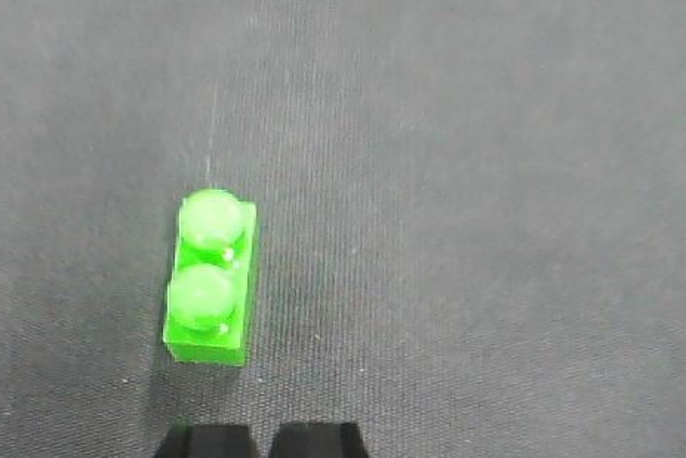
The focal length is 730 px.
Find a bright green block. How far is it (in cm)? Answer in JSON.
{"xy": [211, 289], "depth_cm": 27.7}
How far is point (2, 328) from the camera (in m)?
0.33
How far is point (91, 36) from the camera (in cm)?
38.0
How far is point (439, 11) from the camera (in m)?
0.37
